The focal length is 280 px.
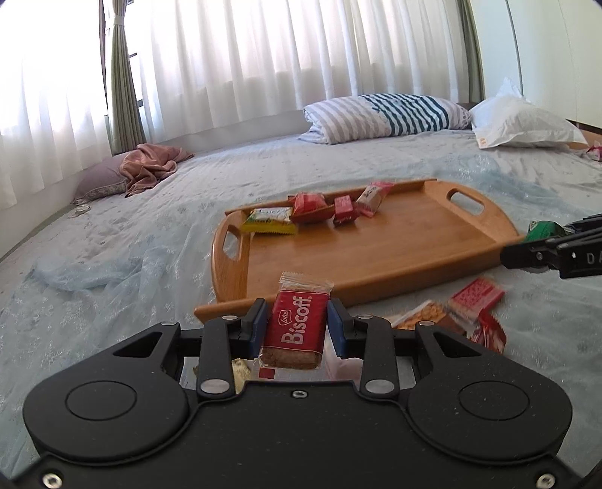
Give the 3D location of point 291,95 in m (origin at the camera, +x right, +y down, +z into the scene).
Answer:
(-0.052, -0.844, 1.525)

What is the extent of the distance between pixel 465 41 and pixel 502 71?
46.5 centimetres

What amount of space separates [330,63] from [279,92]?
355mm

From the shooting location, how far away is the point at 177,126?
5.001 feet

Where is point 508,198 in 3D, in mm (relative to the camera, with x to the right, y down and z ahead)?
(372, -70, 399)

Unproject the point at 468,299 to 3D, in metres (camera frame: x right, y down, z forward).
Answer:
(0.147, 0.055, 0.210)

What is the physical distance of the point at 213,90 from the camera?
1.457m

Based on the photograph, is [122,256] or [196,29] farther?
[196,29]

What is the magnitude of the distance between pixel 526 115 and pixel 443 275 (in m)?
1.019

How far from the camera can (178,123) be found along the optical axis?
1.518 meters

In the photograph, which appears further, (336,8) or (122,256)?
(336,8)

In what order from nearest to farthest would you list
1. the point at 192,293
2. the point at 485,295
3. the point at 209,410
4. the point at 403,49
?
the point at 209,410 → the point at 485,295 → the point at 192,293 → the point at 403,49

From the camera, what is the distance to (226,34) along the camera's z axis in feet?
4.285

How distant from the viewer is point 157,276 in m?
0.302

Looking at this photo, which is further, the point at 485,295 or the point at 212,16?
the point at 212,16

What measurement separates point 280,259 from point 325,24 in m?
1.658

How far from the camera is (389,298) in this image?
0.245 m

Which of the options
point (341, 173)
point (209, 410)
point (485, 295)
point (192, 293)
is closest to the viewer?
point (209, 410)

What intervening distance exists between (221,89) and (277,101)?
0.346 meters

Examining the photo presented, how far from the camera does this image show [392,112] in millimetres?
1211

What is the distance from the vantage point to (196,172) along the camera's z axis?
993 millimetres

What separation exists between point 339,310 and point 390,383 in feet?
0.203

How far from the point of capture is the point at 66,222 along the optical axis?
729 mm
